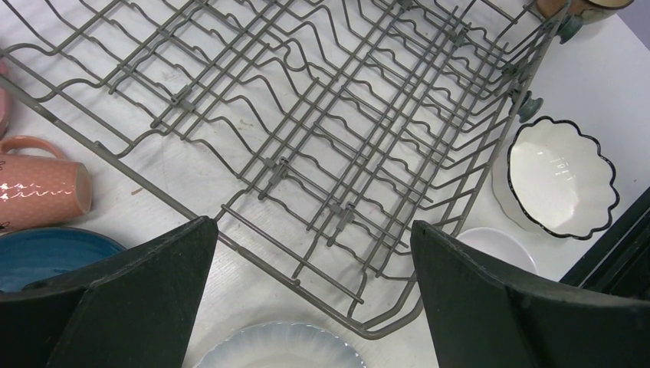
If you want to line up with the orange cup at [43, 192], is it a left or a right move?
left
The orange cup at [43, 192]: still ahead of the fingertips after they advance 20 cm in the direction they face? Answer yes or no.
No
